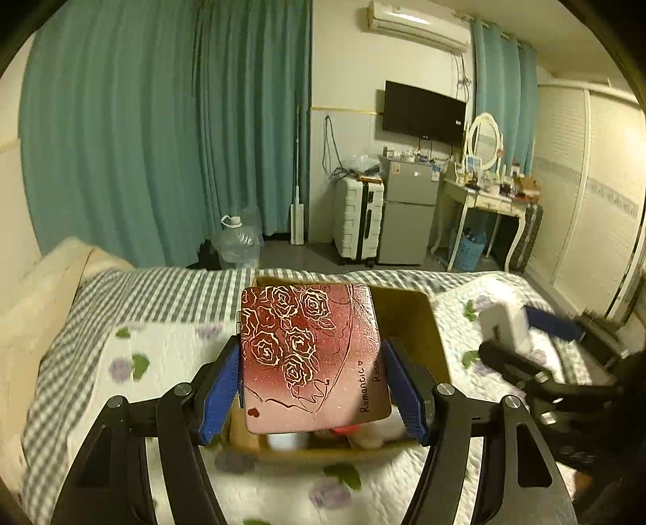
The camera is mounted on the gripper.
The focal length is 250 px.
Question: Locate a small fridge and estimate the distance from the camera (centimeters).
Answer: (407, 217), 167 cm

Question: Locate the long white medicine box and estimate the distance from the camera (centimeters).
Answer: long white medicine box not found

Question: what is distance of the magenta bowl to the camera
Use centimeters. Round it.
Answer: not in view

Question: depth of the point at (155, 454)
Use centimeters. Round it.
Answer: approximately 18 cm

Question: Point to an open cardboard box, then give the depth in centimeters.
Answer: (424, 323), 30 cm

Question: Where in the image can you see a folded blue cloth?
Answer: no folded blue cloth visible

